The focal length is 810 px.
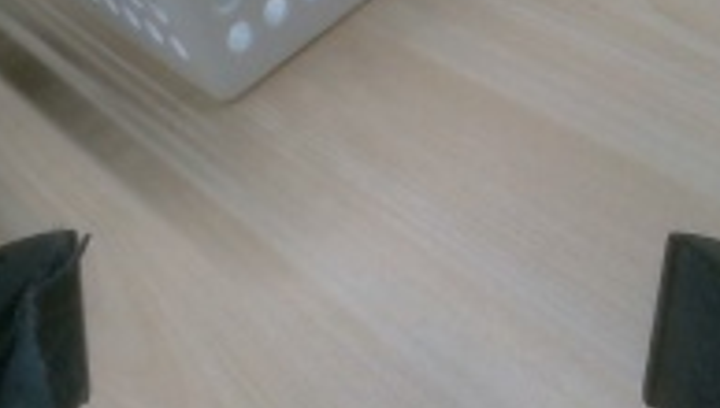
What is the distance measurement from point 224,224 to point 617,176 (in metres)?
0.11

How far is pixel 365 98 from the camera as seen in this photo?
0.828 feet

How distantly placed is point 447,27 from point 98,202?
0.410 ft

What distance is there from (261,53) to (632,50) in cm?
11.2

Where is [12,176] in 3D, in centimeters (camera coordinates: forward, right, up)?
(26.7, -11.9, 1.0)

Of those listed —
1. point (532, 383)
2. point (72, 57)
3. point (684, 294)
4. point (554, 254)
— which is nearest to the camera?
point (684, 294)

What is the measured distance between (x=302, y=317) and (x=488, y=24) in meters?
0.12

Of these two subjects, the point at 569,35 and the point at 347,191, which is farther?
the point at 569,35

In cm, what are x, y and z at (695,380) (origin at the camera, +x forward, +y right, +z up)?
(9.5, 3.8, -2.0)

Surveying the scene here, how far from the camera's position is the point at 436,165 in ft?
0.75

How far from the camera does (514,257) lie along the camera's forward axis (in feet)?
0.67

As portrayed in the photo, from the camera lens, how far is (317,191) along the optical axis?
23.3 centimetres

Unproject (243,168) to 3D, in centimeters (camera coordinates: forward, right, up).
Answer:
(24.5, -3.6, 1.1)

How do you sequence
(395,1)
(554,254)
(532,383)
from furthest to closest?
(395,1), (554,254), (532,383)

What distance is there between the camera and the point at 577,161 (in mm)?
220

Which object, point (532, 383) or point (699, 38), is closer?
point (532, 383)

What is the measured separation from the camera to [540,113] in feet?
0.77

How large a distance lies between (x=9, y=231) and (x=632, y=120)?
0.19 meters

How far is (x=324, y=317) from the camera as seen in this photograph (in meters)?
0.20

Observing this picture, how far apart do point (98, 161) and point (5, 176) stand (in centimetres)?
3.6

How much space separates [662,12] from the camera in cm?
24.9

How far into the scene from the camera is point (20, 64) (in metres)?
0.31
